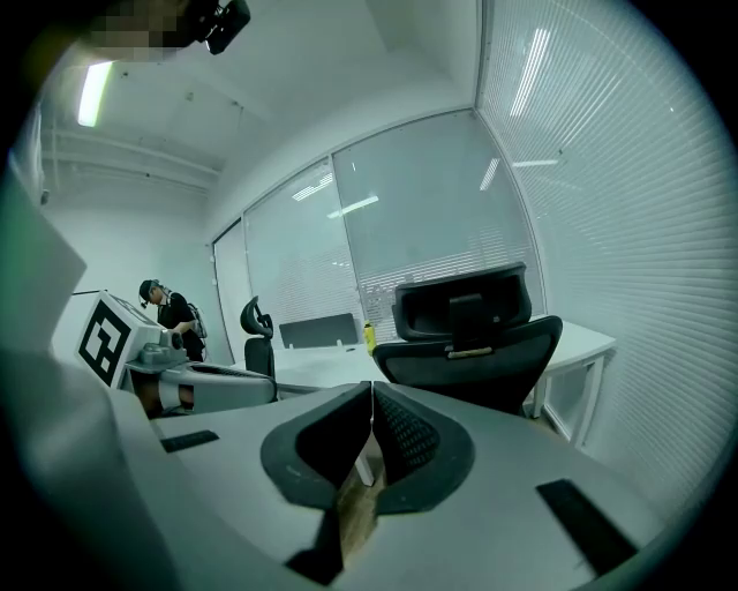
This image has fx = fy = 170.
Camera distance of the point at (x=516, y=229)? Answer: ~91.9 centimetres.
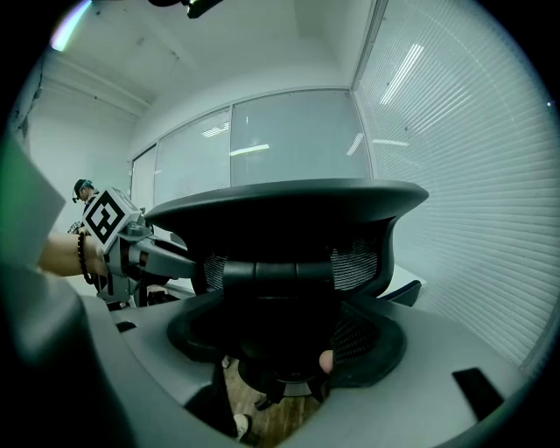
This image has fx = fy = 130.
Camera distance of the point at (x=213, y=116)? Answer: ~120.0 centimetres.
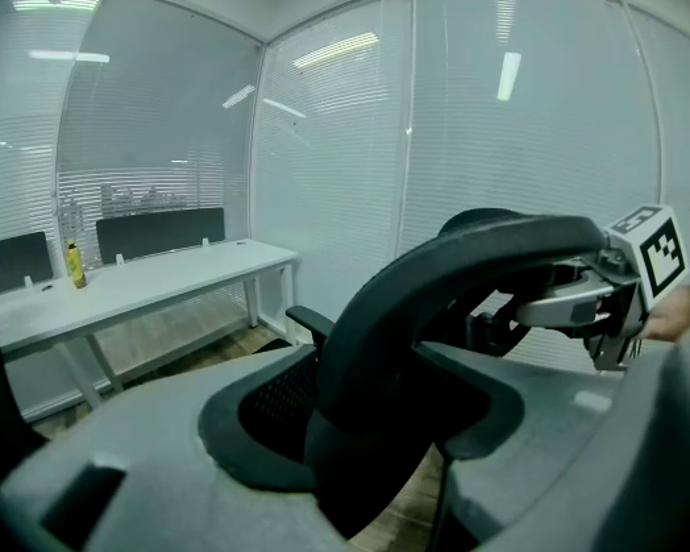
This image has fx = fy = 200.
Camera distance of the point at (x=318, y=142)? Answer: ~97.7 centimetres.
